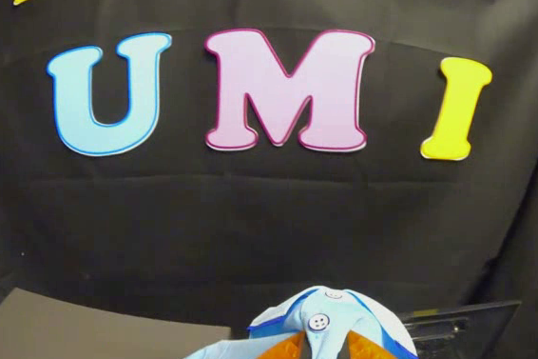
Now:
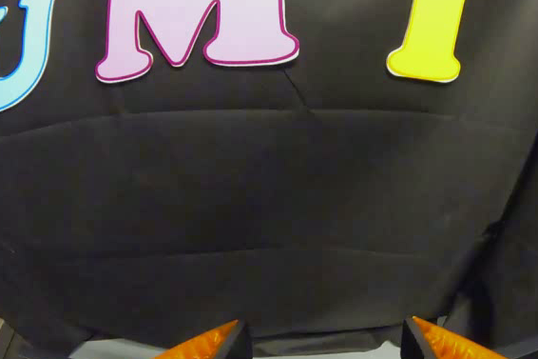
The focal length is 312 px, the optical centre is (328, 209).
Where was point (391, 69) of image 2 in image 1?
[423, 154]
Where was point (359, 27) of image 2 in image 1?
[406, 120]
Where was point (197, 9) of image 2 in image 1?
[295, 101]
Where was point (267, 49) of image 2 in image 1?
[344, 139]
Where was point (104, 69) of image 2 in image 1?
[214, 138]
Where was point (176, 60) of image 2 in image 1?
[277, 141]
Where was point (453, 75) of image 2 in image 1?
[465, 154]
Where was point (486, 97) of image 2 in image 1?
[489, 166]
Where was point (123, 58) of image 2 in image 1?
[232, 132]
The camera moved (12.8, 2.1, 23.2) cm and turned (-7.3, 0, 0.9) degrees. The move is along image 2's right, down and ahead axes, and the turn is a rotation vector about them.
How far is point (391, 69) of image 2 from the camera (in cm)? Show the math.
Same point in image 1: (423, 154)
Lens distortion: too large to triangulate
Estimated depth ≈ 48.0 cm
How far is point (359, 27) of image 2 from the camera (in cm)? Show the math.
Same point in image 1: (406, 120)
Lens distortion: too large to triangulate
Estimated depth ≈ 42.5 cm
